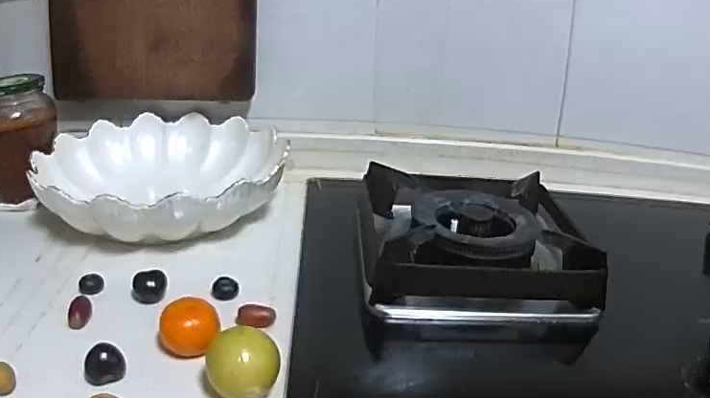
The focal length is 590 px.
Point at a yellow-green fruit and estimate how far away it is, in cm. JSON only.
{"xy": [241, 366], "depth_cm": 35.7}
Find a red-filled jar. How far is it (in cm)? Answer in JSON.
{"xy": [18, 116], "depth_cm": 61.5}
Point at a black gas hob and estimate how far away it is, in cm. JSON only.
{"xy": [375, 392], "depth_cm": 38.0}
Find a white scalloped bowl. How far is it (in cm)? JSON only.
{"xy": [151, 181], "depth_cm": 70.1}
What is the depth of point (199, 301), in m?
0.423
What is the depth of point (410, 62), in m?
0.702
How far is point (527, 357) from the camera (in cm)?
41.0
